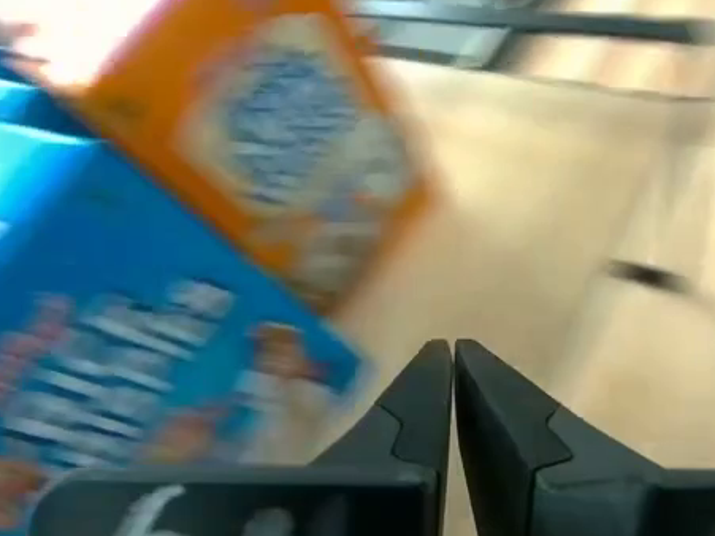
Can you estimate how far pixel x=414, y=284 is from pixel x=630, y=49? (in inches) approx. 13.3 inches
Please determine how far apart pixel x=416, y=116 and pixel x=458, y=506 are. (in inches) approx. 6.8 inches
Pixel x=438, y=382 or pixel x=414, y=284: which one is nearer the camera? pixel x=438, y=382
